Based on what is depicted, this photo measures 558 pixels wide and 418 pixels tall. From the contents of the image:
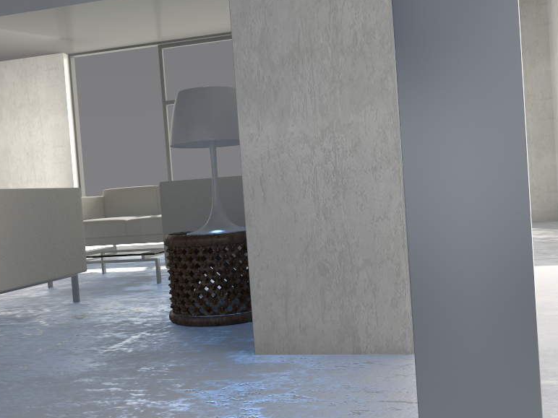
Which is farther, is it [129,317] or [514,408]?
[129,317]

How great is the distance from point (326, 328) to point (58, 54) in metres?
7.50

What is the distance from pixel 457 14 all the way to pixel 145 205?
579 cm

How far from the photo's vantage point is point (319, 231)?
74.4 inches

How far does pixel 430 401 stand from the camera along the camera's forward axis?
1.79 feet

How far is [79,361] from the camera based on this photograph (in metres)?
2.06

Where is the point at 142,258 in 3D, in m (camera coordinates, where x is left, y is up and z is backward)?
(0.82, -0.30, -3.91)

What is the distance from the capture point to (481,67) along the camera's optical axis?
20.6 inches

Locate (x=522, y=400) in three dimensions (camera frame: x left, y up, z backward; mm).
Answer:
(-203, -160, -526)

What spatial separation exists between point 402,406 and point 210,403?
1.48 ft

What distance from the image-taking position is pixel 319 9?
1864 millimetres

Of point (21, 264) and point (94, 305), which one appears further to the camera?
point (94, 305)

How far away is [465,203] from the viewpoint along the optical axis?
53 centimetres

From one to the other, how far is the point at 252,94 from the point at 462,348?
1.49 metres

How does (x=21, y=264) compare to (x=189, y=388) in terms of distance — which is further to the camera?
(x=21, y=264)

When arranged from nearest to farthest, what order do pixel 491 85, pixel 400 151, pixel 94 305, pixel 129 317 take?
1. pixel 491 85
2. pixel 400 151
3. pixel 129 317
4. pixel 94 305

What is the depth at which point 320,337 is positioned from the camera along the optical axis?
1903 millimetres

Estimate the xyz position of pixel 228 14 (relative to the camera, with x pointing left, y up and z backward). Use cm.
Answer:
(55, 214, -709)

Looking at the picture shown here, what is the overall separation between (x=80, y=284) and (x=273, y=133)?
2676mm

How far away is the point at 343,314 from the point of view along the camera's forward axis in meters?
1.88

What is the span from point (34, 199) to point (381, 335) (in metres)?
1.88

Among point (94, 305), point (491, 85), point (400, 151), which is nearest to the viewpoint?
point (491, 85)

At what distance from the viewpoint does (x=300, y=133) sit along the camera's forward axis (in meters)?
1.89
